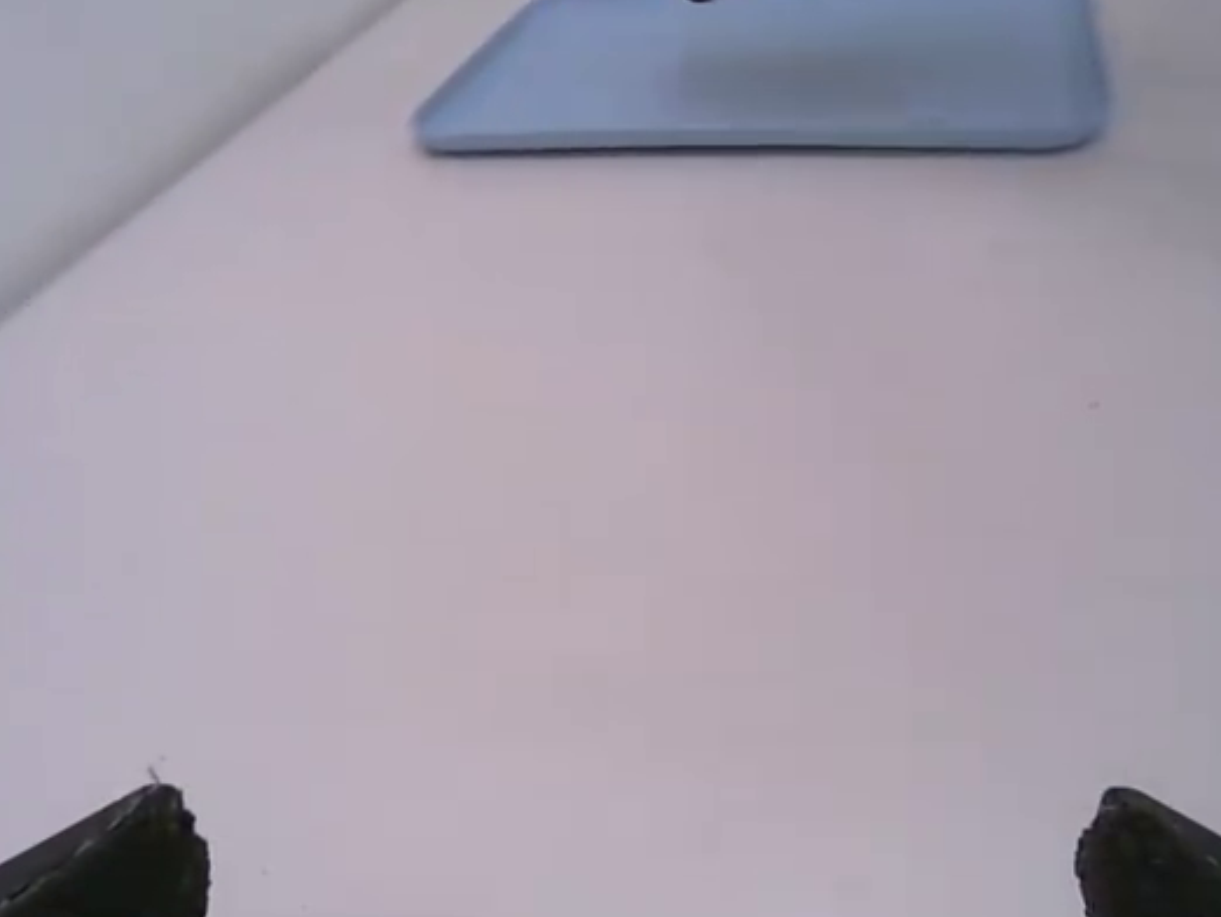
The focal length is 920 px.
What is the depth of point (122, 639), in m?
0.286
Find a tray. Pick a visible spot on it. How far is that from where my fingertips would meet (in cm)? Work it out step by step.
Where the fingertips would meet: at (632, 840), depth: about 9.5 cm
Tray: at (890, 106), depth: about 48.5 cm
Forward = object depth - fingertip depth = 48.5 - 9.5 = 39.0 cm
Right of the fingertips: about 13.9 cm
Down from the fingertips: about -25.0 cm
Total distance = sqrt(forward^2 + right^2 + down^2) = sqrt(39.0^2 + 13.9^2 + (-25.0)^2) = 48.4 cm
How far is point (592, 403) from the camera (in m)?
0.342
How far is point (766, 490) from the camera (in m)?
0.298
